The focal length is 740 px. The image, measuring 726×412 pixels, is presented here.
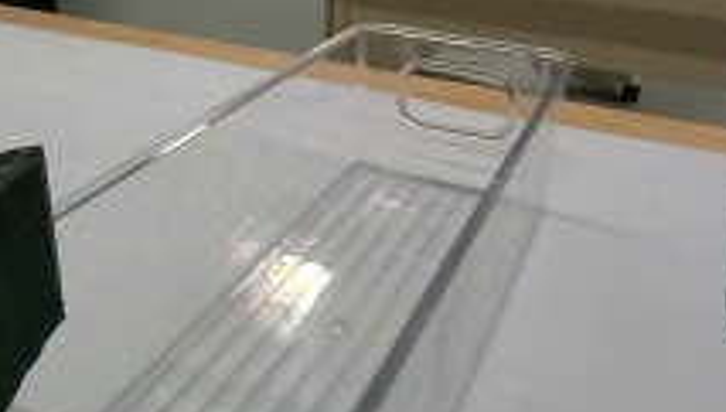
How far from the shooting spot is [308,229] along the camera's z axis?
1.040 feet

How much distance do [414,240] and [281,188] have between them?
5.9 centimetres

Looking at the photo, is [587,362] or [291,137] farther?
[291,137]

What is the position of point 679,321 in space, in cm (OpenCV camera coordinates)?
(11.3, 4.1, 27.7)

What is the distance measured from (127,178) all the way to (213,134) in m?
0.042

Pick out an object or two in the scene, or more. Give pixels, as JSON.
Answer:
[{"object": "clear tray", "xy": [322, 301]}]

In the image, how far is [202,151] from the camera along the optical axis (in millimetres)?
238

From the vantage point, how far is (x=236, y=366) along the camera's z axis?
24.4 cm

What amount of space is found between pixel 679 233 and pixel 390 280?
136mm

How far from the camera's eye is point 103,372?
0.221 metres

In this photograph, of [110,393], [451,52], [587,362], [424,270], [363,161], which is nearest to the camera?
[110,393]

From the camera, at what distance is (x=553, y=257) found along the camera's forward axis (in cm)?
31.1

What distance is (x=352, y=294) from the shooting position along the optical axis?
279mm

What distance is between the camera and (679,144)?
457mm

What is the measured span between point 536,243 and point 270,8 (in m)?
1.419

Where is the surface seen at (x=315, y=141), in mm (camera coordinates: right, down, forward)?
(-21, -28, 321)

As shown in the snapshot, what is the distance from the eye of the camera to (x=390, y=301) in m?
0.278

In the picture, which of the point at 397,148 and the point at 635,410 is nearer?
the point at 635,410
